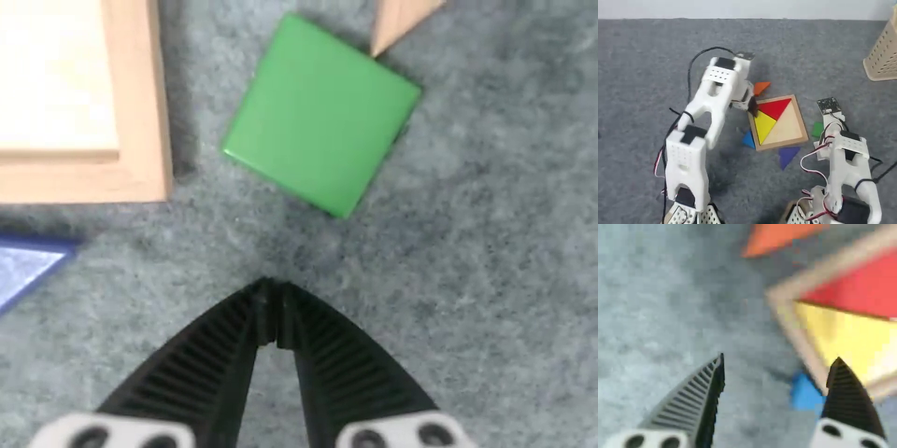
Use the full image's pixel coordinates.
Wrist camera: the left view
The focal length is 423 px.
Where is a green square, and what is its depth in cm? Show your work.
Location: (322, 112)
Edges: (278, 183), (356, 49)
Span in pixels = √((356 - 278)² + (183 - 49)²) = 155 px
Physical span ≈ 3.4 cm
Distance = focal length · physical span / span in pixels = 423 · 3.4 / 155 = 9.3 cm
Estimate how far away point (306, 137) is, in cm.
9.7
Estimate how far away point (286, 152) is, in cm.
9.8
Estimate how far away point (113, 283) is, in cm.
11.4
